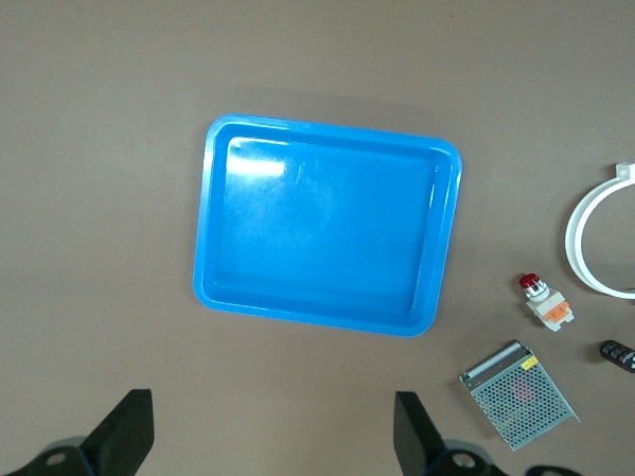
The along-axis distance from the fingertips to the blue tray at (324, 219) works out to 41.4 centimetres.
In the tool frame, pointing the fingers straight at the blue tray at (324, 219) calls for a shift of 4.5 centimetres to the right and 8.0 centimetres up.
